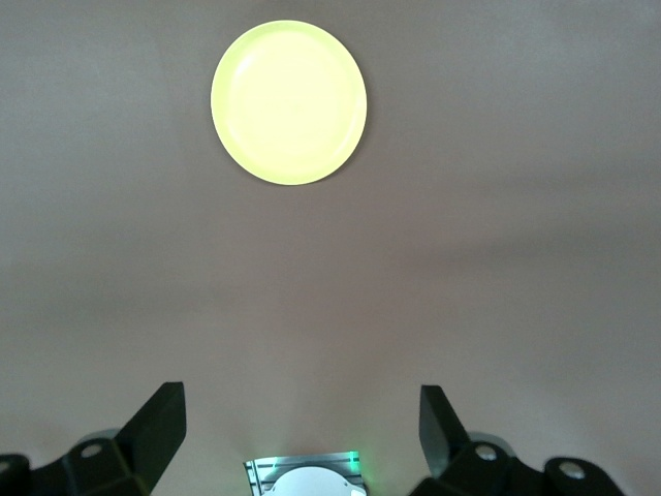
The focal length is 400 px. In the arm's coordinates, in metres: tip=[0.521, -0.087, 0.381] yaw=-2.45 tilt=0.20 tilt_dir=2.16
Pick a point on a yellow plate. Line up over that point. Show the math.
Yellow plate: at (287, 88)
Where the gripper would land: (327, 206)
Error right in the picture ≈ -0.046 m
Error up in the picture ≈ 0.146 m
Picture right, in the arm's axes = (cos(yaw), sin(yaw)) = (cos(-2.45), sin(-2.45)) = (-0.770, -0.638)
Picture up, in the arm's axes = (-sin(yaw), cos(yaw)) = (0.638, -0.770)
Move = error right × picture right + error up × picture up = -0.046 × (-0.770, -0.638) + 0.146 × (0.638, -0.770) = (0.129, -0.083) m
Goal = tip + move = (0.521, -0.087) + (0.129, -0.083) = (0.650, -0.170) m
Distance to move = √(0.129² + (-0.083)²) = 0.153 m
Already lined up (within 0.02 m)? 0.153 ≥ 0.02, so no
